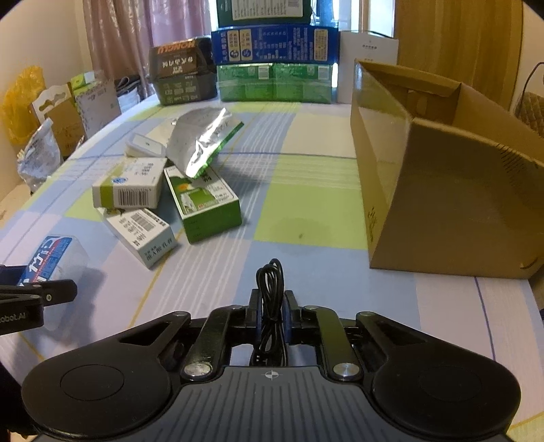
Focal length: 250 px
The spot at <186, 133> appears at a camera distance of 27.4 cm.
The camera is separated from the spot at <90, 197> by 30.7 cm.
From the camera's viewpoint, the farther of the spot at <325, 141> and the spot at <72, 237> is the spot at <325, 141>.
